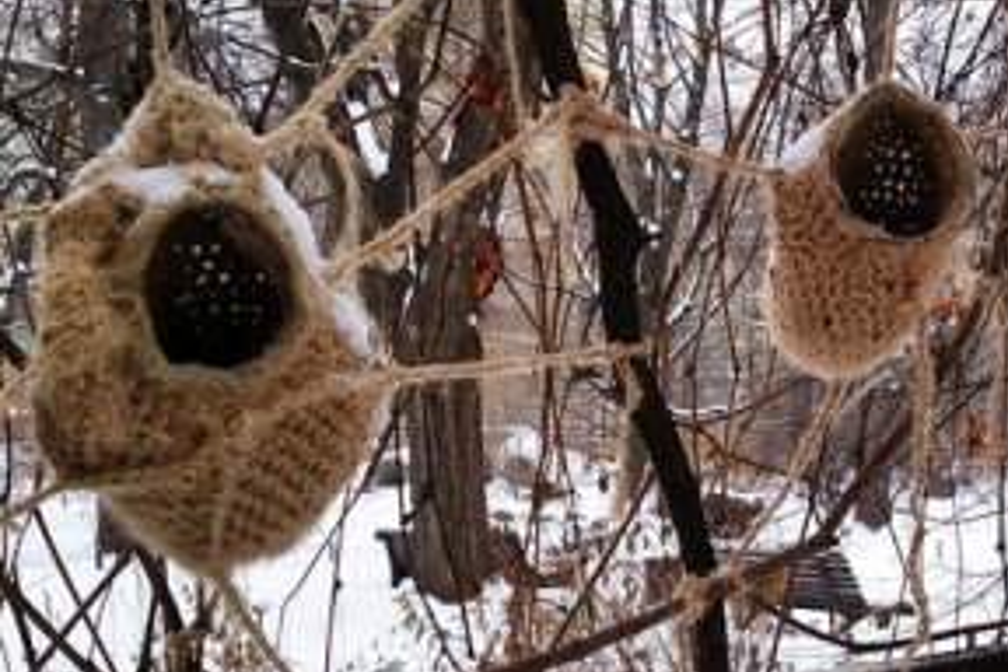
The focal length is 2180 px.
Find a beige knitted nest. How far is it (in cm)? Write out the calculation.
Pixel: (197, 341)
Opposite edges: (148, 92), (239, 561)
Apparent size = sqrt((239 - 148)^2 + (561 - 92)^2) = 478 px
Real size: about 17.7 cm
Depth = focal length * real size / apparent size = 2180 * 17.7 / 478 = 80.7 cm
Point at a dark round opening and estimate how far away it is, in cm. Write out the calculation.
Pixel: (218, 288)
Opposite edges: (215, 204), (218, 369)
Apparent size = sqrt((218 - 215)^2 + (369 - 204)^2) = 165 px
Real size: about 6.4 cm
Depth = focal length * real size / apparent size = 2180 * 6.4 / 165 = 84.6 cm
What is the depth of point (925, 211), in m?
1.03
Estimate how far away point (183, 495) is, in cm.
81.1
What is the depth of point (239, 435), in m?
0.80
